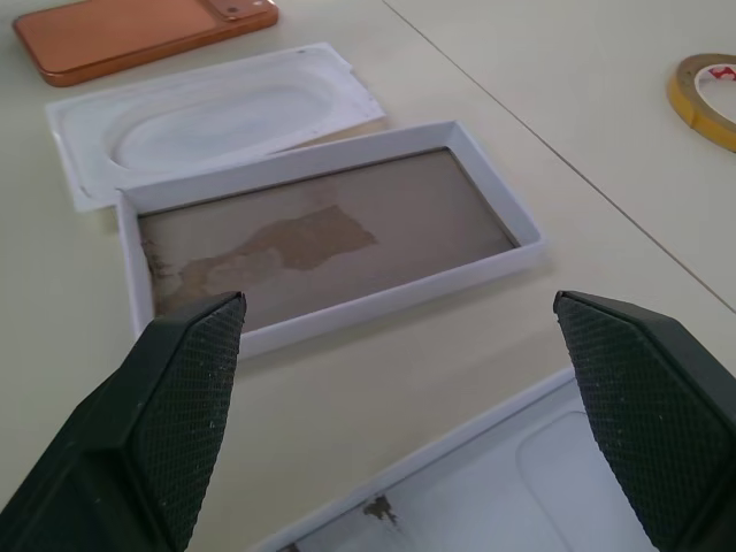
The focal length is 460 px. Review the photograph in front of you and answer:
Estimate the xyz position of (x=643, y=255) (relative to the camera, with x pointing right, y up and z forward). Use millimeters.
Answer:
(144, 10, 230)

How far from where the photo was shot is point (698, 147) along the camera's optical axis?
0.927ft

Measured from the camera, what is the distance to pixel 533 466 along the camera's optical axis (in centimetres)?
16.6

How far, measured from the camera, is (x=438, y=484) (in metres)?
0.16

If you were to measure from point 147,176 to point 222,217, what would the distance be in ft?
0.18

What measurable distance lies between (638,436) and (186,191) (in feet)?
0.73

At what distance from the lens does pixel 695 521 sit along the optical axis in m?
0.06

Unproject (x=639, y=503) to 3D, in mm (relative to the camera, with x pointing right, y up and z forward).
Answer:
(44, -36, 72)

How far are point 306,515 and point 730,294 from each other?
22.3 centimetres

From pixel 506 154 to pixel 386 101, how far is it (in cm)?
8.5

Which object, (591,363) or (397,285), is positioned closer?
(591,363)

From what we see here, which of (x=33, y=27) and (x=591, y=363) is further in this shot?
(x=33, y=27)

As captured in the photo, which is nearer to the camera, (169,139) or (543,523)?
(543,523)

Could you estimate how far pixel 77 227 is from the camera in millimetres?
228

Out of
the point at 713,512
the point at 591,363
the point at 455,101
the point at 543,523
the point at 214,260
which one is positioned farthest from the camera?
the point at 455,101

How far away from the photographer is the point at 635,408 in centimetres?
7.3

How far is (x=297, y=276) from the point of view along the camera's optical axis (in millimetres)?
214

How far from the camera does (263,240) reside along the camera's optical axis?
22.5cm

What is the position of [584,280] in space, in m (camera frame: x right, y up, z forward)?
(0.108, -0.002, 0.219)

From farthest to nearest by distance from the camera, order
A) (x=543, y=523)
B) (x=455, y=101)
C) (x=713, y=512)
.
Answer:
(x=455, y=101), (x=543, y=523), (x=713, y=512)

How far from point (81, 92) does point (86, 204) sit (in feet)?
0.37

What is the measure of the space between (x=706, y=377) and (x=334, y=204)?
195 mm

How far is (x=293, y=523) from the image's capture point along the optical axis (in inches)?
6.01
